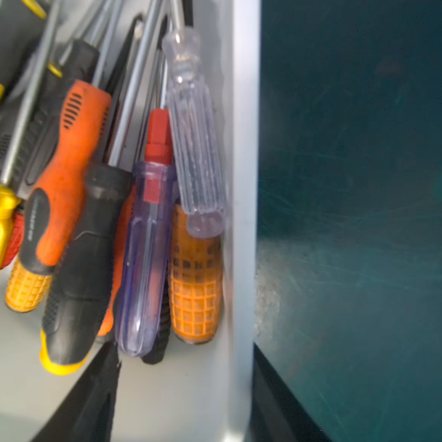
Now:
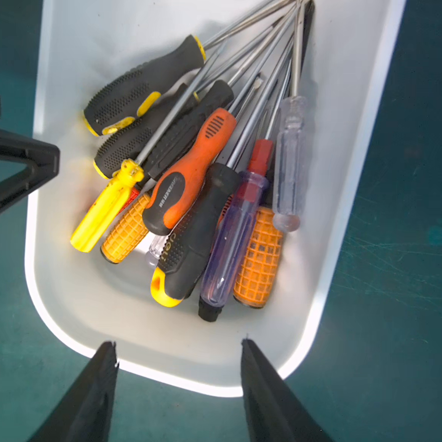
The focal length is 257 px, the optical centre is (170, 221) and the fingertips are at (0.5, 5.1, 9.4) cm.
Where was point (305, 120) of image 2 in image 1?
[202, 66]
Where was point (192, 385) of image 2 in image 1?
out of view
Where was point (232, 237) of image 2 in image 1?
[140, 259]
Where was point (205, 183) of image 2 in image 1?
[83, 194]
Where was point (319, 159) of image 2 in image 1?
[235, 119]
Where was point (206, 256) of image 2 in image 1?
[100, 296]
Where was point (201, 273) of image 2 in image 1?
[100, 320]
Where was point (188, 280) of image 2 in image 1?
[80, 336]
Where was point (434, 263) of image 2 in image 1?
out of view
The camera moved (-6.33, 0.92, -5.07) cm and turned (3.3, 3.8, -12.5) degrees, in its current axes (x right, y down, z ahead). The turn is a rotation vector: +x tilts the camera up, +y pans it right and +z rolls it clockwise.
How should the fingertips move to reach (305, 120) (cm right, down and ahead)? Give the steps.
In image 1: (202, 66)
Lens distortion: small
Without the rotation = (202, 66) rotated by (-3.3, -3.8, 12.5) degrees = (214, 95)
Shift in x = 214 - 305 = -91 px
Pixels from centre = 214 - 170 = 44 px
Depth = (focal length * move right - pixels from centre * move ahead) / shift = (257 * (-6.33) - 44 * (-5.07)) / (-91) = (-1626.81 - (-223.08)) / (-91) = -1403.73 / (-91) = 15.4 cm
Right of the camera ≈ 8.0 cm
Down from the camera ≈ -5.7 cm
Offset = (right, down, depth) - fingertips = (8.0, -5.7, 15.4) - (0.5, 5.1, 9.4) = (7.5, -10.8, 6.0) cm
Is that point where the fingertips would close? no
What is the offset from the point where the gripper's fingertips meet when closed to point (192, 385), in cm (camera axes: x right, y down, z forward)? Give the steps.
In image 1: out of view, so can't triangulate
Estimated depth ≈ 14.3 cm
Right of the camera ≈ 1.2 cm
Down from the camera ≈ 8.5 cm
Offset = (right, down, depth) - fingertips = (1.2, 8.5, 14.3) - (0.5, 5.1, 9.4) = (0.7, 3.4, 4.9) cm
Is that point where the fingertips would close? no
